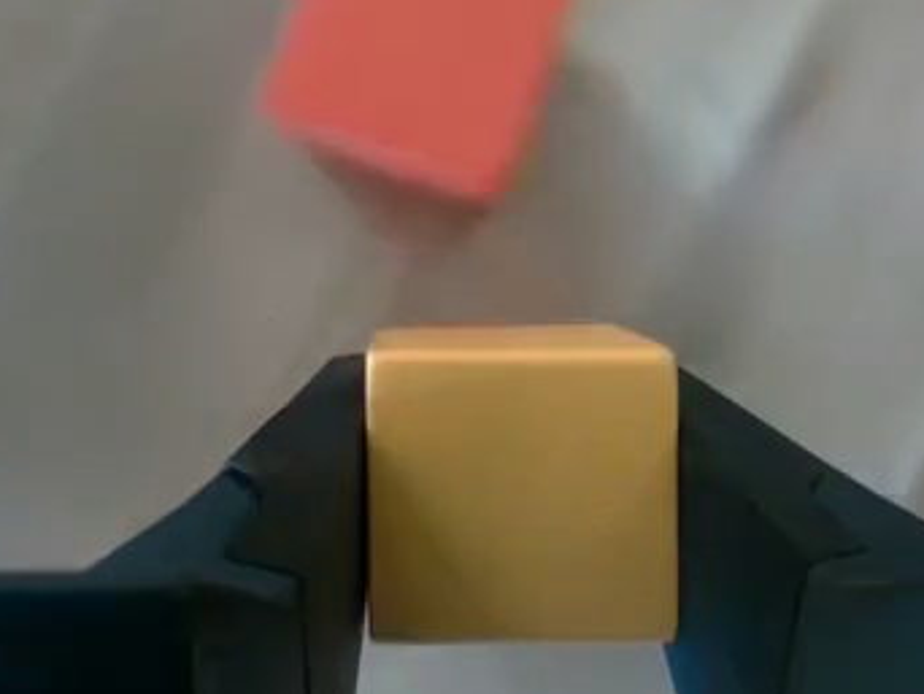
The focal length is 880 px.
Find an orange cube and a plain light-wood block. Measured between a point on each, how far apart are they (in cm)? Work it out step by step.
Orange cube: at (409, 74), depth ≈ 9.9 cm
Plain light-wood block: at (517, 411), depth ≈ 8.3 cm
Difference across the image ≈ 3.7 cm
Depth difference = 9.9 - 8.3 = 1.6 cm
Total distance = sqrt(difference across the image^2 + depth difference^2) = sqrt(3.7^2 + 1.6^2) = 4.0 cm
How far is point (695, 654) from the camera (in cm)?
8.0
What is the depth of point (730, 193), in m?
0.127
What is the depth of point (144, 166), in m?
0.131
